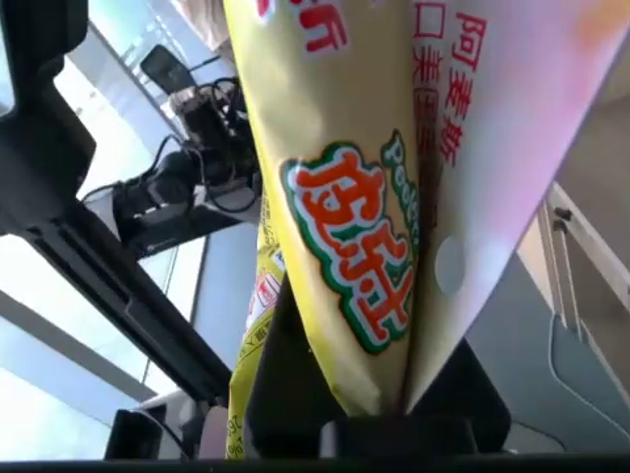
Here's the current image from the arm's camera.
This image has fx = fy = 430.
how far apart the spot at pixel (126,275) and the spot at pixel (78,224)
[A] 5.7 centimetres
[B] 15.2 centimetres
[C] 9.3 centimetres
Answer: [A]
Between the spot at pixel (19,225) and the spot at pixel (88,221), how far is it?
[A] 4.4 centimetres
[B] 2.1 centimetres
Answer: [A]
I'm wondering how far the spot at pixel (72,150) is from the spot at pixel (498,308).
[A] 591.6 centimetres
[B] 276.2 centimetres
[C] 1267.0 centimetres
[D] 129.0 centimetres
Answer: [D]
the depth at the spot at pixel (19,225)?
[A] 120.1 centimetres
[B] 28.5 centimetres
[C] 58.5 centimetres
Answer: [B]
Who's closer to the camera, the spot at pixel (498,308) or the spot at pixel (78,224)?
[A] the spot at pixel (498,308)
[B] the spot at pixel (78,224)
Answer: [B]
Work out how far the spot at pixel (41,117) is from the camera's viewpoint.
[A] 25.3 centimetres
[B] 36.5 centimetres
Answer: [A]
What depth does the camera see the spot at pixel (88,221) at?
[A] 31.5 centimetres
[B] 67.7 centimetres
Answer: [A]
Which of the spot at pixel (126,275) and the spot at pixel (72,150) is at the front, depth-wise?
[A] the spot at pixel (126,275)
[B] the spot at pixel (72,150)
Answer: [B]
